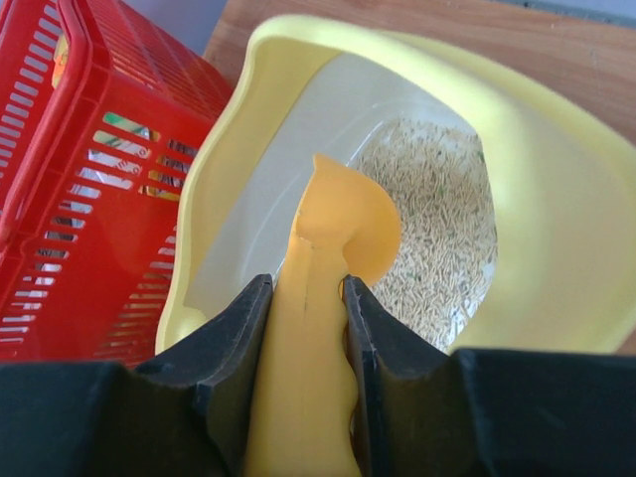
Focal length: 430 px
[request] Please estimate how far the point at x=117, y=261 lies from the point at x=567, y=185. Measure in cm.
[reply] My estimate is 35.0 cm.
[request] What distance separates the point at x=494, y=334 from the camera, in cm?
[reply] Estimated at 15.9 cm.
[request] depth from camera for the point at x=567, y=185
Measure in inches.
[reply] 6.1 in or so.
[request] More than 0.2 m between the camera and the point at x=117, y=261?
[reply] yes
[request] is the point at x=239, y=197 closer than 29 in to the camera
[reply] yes
